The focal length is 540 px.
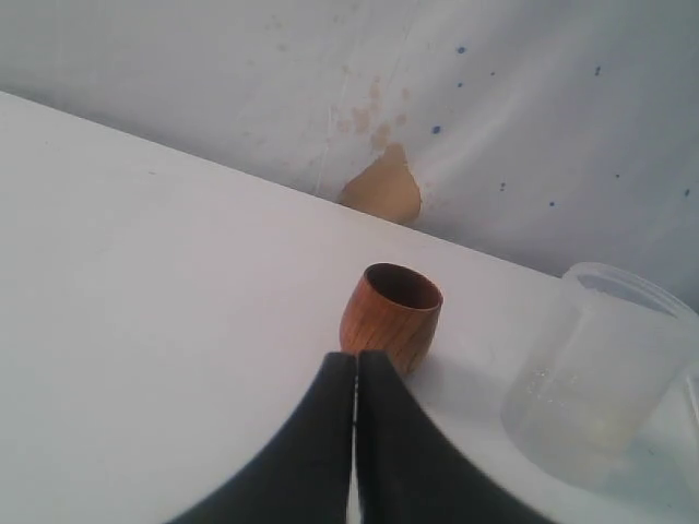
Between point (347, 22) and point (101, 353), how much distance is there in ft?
1.632

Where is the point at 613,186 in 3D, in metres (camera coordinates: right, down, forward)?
(0.359, -0.070, 0.734)

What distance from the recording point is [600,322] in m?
0.358

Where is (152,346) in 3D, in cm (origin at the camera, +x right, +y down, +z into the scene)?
(-14.4, 8.0, 39.7)

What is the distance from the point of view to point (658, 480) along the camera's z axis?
43.2cm

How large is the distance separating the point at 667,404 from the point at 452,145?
391 mm

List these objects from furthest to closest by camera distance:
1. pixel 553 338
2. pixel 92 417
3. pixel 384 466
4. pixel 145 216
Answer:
pixel 145 216
pixel 553 338
pixel 92 417
pixel 384 466

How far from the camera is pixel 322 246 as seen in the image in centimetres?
62.7

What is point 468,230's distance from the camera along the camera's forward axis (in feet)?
2.564

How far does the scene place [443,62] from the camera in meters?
0.692

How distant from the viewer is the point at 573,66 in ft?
2.225

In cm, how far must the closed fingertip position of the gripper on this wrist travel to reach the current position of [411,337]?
28.9

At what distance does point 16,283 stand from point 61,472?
0.179 m

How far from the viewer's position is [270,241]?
596 millimetres

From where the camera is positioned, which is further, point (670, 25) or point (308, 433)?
point (670, 25)

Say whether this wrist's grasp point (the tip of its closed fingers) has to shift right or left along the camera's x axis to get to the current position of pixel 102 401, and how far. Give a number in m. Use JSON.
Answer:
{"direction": "left", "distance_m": 0.156}

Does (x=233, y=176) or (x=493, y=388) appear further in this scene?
(x=233, y=176)

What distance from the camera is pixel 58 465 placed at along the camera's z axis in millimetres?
296

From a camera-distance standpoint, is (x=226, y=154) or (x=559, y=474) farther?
(x=226, y=154)

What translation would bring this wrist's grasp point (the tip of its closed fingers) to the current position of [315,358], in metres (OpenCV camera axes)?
(-0.029, 0.067, 0.320)

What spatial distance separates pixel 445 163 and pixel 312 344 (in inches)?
15.11

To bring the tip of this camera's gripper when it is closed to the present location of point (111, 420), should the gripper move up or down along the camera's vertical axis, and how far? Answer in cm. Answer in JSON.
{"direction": "down", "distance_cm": 8.0}

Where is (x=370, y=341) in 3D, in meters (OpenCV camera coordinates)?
(0.017, 0.078, 0.407)

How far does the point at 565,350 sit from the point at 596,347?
0.023m

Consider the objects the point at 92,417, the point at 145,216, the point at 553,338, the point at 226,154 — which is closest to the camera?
the point at 92,417

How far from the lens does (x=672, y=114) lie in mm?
688

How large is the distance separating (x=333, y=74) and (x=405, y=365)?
17.09 inches
